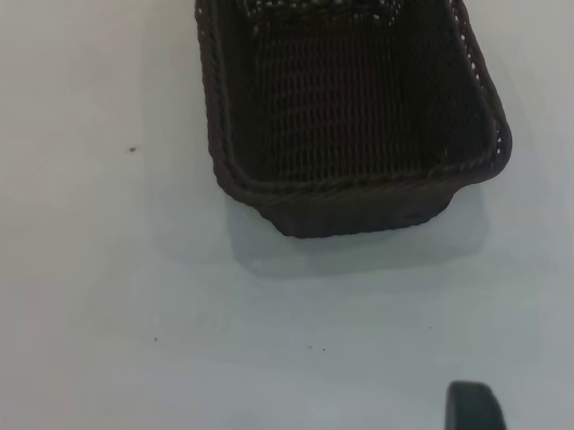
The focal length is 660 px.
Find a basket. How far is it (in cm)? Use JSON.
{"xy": [355, 113], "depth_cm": 56.1}
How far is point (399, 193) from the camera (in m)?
0.412
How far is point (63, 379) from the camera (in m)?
0.437
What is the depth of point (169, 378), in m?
0.441
